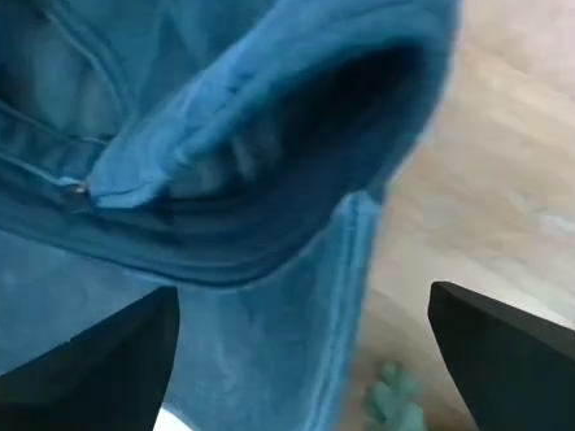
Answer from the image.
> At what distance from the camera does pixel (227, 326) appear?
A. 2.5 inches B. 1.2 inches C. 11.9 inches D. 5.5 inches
D
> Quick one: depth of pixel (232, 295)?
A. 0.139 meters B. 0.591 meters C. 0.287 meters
A
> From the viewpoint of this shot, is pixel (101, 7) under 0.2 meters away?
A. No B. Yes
B
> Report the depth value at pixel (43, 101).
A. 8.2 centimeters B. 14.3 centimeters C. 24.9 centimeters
B
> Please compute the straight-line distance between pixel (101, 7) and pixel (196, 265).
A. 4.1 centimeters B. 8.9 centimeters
B
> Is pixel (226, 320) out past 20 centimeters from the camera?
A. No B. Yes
A
